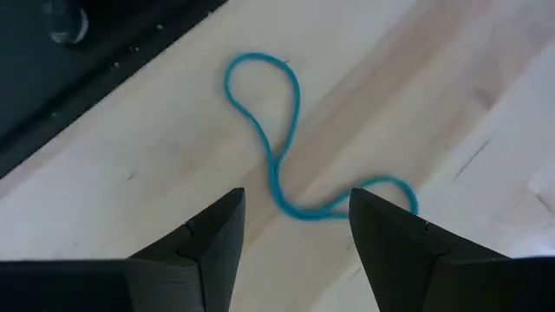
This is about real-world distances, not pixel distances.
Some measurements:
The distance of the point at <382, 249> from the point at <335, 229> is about 61 mm.
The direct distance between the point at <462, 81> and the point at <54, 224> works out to 219 mm.
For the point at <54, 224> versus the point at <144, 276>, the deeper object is the point at <54, 224>.
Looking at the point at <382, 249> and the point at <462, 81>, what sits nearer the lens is the point at <382, 249>.
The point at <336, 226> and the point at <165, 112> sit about 100 mm from each other.
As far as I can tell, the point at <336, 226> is 142 mm from the camera.
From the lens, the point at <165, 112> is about 132 mm away.
